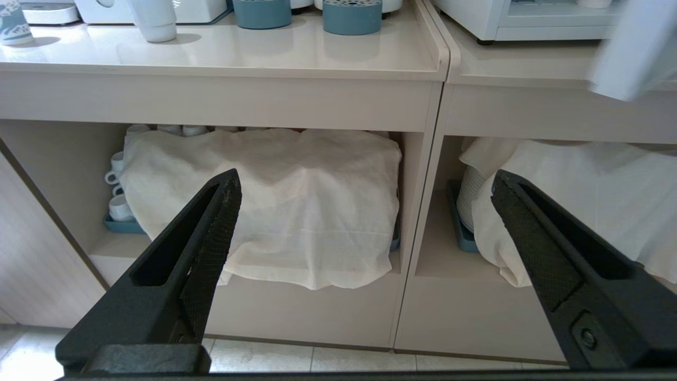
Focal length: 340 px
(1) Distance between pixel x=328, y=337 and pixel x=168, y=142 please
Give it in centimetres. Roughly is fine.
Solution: 72
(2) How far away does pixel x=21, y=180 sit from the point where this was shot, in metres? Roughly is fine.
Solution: 0.72
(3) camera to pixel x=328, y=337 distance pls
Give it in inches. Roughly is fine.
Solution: 41
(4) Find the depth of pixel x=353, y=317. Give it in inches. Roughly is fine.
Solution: 38
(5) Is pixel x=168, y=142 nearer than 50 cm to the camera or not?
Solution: No
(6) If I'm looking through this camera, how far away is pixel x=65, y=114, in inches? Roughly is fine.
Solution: 24
